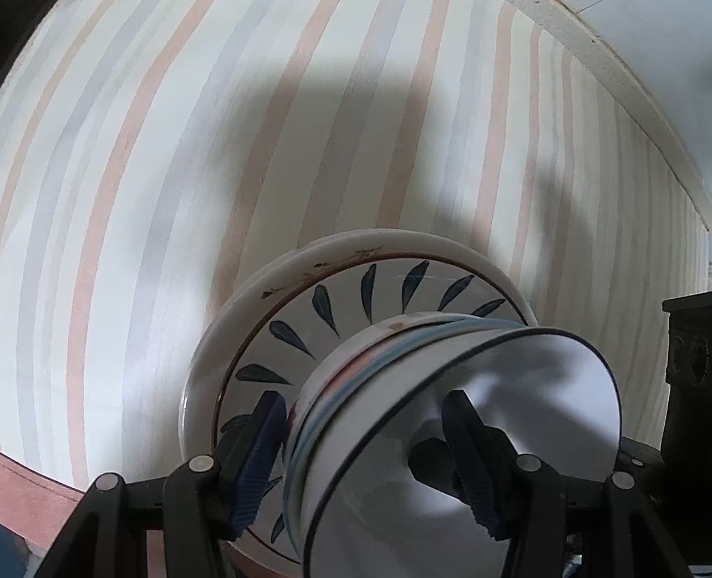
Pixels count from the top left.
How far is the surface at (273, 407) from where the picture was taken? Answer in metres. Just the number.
0.105
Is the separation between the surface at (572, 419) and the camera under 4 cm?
No.
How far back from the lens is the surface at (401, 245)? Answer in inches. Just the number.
6.0
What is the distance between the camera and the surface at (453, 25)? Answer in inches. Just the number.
7.8
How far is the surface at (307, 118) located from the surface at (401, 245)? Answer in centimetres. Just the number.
9.4
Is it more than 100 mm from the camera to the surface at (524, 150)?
Yes.
